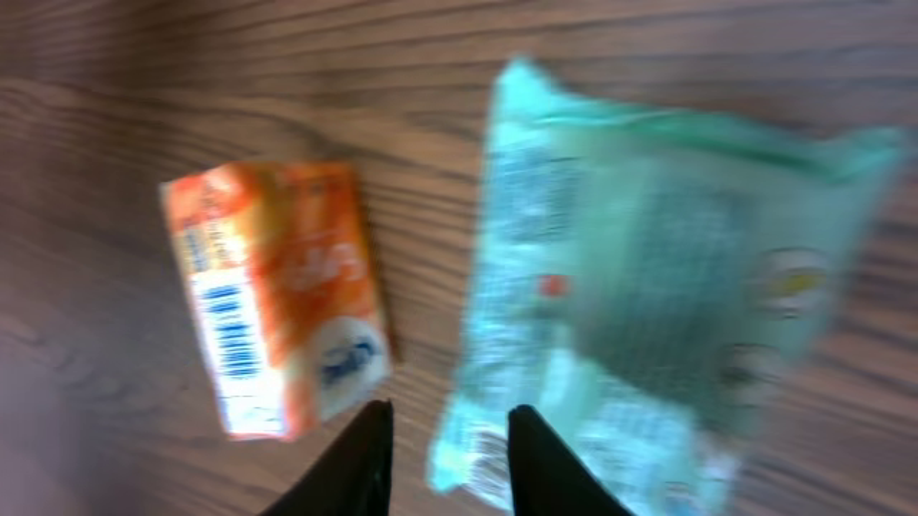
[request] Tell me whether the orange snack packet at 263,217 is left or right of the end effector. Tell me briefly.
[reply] Hmm, left.
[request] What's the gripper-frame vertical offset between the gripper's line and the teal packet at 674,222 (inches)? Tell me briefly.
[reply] Roughly 1.6 inches up.
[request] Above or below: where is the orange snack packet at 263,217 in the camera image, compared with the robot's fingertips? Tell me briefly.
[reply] The orange snack packet at 263,217 appears above the robot's fingertips in the camera image.
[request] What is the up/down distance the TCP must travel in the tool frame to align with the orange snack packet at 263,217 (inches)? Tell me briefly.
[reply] 1.2 inches up relative to the gripper axis.
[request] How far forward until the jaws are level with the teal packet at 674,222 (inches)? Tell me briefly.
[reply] 0.5 inches from the fingertips.
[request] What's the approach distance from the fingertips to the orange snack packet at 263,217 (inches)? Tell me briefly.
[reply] 1.7 inches in the pointing direction.
